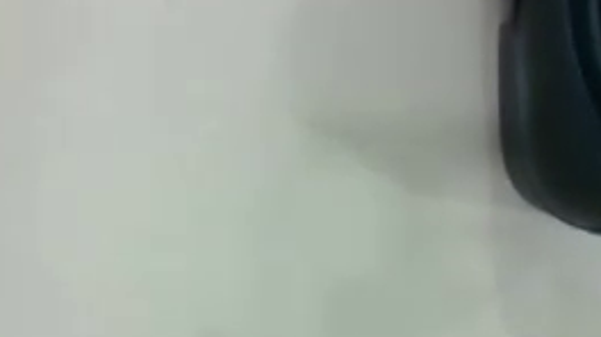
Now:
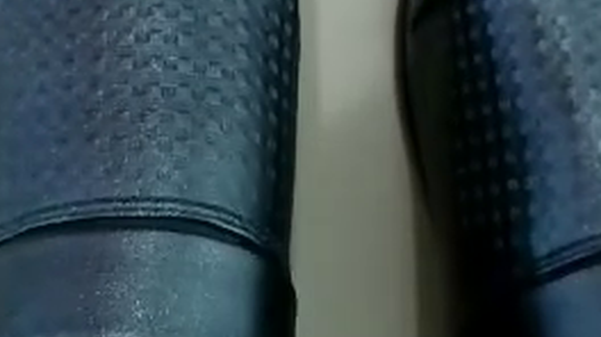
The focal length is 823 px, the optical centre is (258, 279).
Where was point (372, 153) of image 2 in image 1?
out of view
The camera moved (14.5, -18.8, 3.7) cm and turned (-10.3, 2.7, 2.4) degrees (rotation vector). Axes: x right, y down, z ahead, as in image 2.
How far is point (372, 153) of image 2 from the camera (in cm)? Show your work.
Same point in image 1: out of view, so can't triangulate
Estimated depth ~ 22.5 cm
